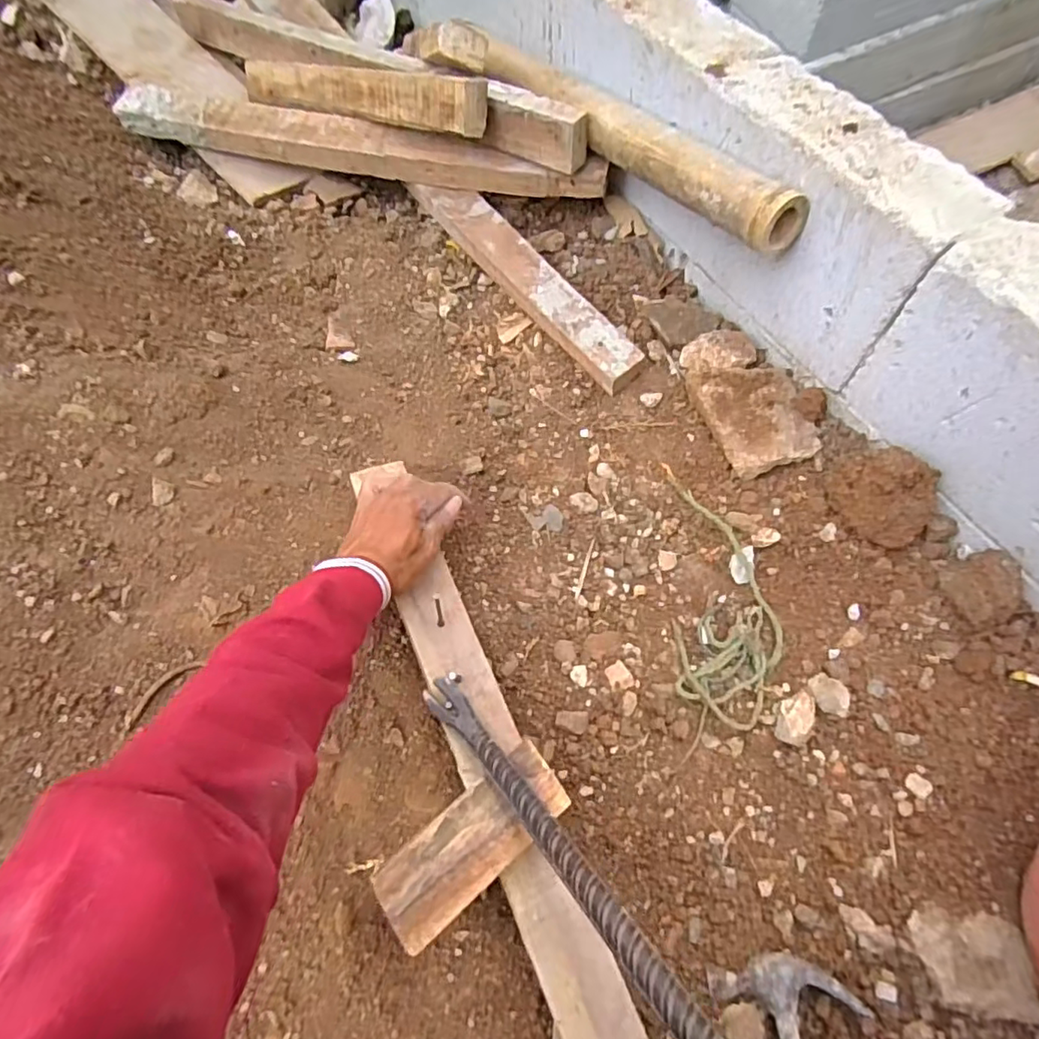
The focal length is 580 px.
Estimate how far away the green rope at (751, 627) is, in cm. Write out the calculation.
Edge pixels: (660, 463), (679, 770)
Actual size ≈ 31.3 cm
Size in the image = √((679 - 660)² + (770 - 463)²) = 308 px
Distance = focal length · actual size / size in the image = 580 · 31.3 / 308 = 58.9 cm
